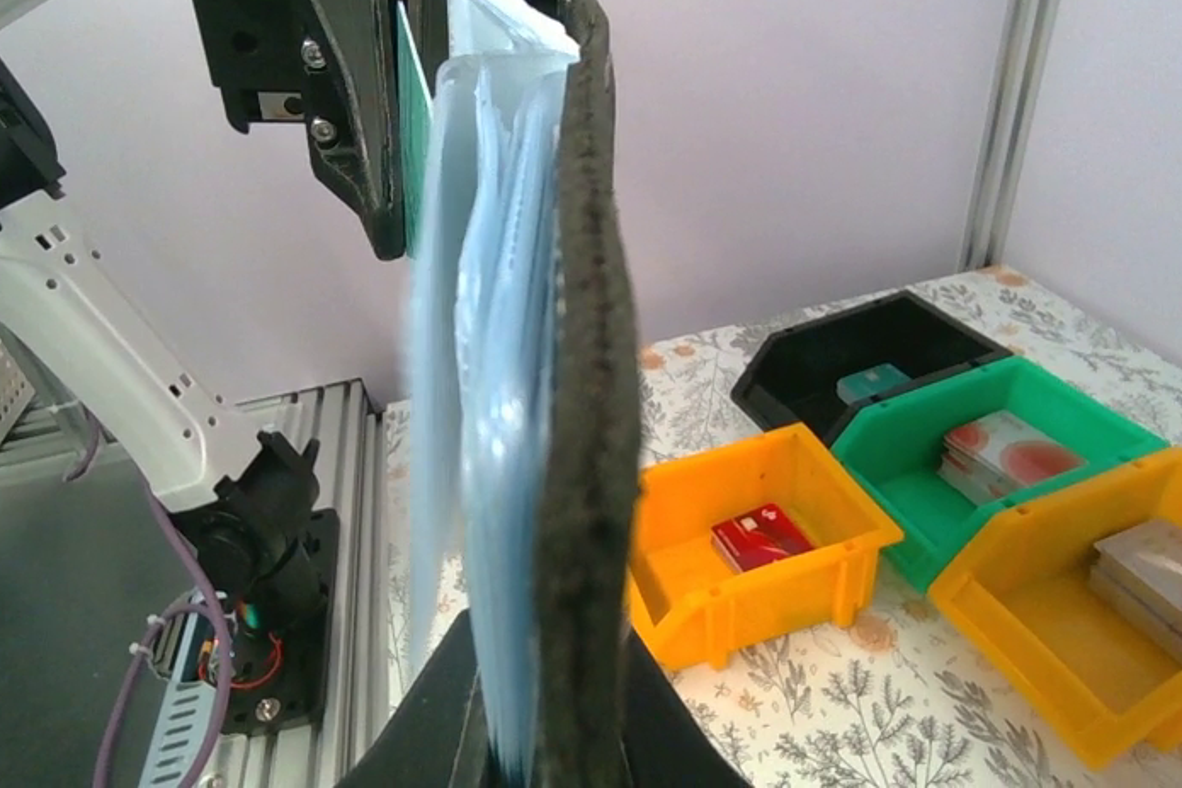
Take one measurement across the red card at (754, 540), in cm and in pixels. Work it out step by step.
Real span ≈ 5.9 cm
Edge pixels: (723, 554), (795, 524)
Apparent span = √((795 − 723)² + (554 − 524)²) = 78 px
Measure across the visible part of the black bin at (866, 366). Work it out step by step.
Real span ≈ 18.9 cm
Edge pixels: (746, 415), (948, 315)
Apparent span = √((948 − 746)² + (415 − 315)²) = 225 px
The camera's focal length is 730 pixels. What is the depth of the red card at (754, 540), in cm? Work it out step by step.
Distance = focal length × real span ÷ apparent span = 730 × 5.9 ÷ 78 = 55.2 cm
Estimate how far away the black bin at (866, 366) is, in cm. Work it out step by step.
Distance = focal length × real span ÷ apparent span = 730 × 18.9 ÷ 225 = 61.3 cm
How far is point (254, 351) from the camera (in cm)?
78.1
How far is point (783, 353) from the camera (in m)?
0.639
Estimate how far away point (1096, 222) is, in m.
0.689
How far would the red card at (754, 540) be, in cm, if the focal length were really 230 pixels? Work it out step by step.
Distance = focal length × real span ÷ apparent span = 230 × 5.9 ÷ 78 = 17.4 cm
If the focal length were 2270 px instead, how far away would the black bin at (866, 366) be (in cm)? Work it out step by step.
Distance = focal length × real span ÷ apparent span = 2270 × 18.9 ÷ 225 = 190.7 cm
